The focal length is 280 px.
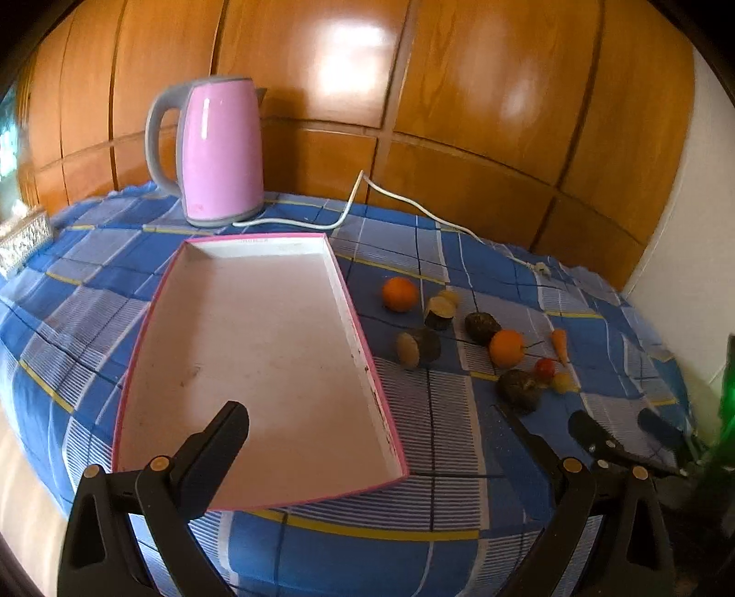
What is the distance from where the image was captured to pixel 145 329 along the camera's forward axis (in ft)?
0.62

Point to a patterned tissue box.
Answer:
[23, 237]

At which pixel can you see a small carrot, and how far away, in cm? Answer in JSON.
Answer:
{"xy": [559, 342], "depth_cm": 31.5}

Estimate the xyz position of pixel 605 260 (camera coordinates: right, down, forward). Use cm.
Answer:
(63.6, -15.7, 53.4)

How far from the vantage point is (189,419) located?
0.557ft

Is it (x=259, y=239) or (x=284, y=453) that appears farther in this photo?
(x=259, y=239)

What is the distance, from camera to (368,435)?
191 mm

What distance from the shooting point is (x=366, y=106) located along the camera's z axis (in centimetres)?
41.5

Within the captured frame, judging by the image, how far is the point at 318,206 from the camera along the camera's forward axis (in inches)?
18.94

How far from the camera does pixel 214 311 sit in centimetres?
25.3

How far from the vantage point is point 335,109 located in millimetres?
421

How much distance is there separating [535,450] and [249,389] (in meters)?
0.19

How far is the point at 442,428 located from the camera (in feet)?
0.69

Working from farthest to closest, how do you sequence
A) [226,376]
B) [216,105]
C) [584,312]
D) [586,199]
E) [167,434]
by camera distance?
[586,199] → [584,312] → [216,105] → [226,376] → [167,434]

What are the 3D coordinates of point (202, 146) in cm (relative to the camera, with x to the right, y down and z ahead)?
(-23.3, -24.8, 29.8)

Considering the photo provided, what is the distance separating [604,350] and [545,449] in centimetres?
43.4

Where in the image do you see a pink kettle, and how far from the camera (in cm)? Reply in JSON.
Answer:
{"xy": [221, 152], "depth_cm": 31.6}

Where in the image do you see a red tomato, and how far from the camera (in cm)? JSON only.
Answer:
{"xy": [545, 368], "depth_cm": 26.3}

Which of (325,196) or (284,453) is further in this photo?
(325,196)

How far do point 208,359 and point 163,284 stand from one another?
10.2 cm

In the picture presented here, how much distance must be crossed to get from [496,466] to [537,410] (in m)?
0.09
